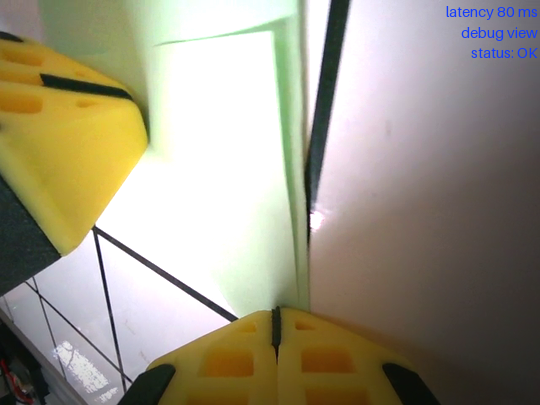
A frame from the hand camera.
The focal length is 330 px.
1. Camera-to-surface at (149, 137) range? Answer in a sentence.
The picture puts the surface at (149, 137) at a depth of 10 centimetres.
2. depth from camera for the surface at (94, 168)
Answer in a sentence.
The distance between the lens and the surface at (94, 168) is 8 centimetres.
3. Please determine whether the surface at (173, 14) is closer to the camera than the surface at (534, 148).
Nope.
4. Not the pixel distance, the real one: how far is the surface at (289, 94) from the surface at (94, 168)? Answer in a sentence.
The direct distance between the surface at (289, 94) and the surface at (94, 168) works out to 5 centimetres.
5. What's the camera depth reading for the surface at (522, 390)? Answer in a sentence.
In camera coordinates, the surface at (522, 390) has a depth of 6 centimetres.
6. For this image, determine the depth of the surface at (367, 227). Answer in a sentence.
From where the picture was taken, the surface at (367, 227) is about 7 centimetres away.
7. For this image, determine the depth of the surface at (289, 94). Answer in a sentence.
The surface at (289, 94) has a depth from the camera of 7 centimetres.
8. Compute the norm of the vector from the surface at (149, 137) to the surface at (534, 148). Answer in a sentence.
The surface at (149, 137) and the surface at (534, 148) sit about 9 centimetres from each other.
